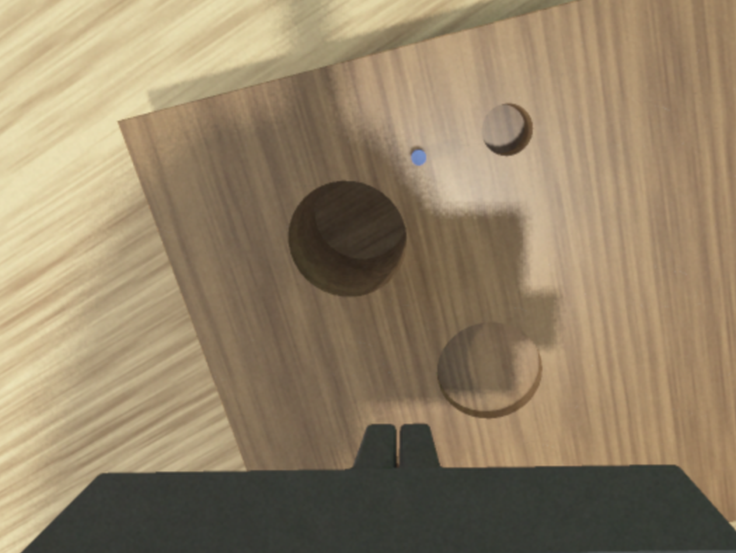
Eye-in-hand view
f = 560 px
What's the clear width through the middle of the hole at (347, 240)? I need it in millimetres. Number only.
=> 44
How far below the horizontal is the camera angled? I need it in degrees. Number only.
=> 73
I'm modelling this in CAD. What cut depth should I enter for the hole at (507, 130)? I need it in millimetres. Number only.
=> 15
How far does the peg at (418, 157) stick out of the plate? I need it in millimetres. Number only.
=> 6
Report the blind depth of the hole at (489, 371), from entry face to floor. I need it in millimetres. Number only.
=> 6
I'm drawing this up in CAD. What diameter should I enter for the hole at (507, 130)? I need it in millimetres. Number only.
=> 18
